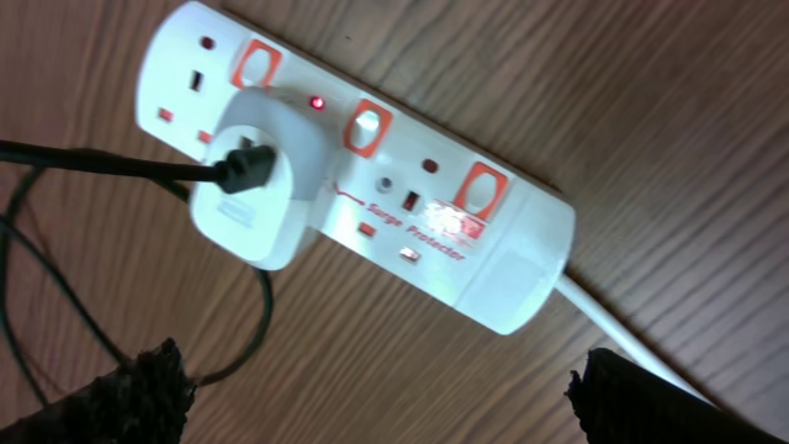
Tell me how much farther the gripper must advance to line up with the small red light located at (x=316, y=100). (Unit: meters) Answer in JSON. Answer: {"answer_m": 0.100}
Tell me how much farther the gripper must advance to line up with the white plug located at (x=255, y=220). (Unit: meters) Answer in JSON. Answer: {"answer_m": 0.065}
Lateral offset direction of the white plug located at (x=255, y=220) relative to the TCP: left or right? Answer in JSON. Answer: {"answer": "left"}
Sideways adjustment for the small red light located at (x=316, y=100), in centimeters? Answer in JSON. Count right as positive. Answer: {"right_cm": -3.2}
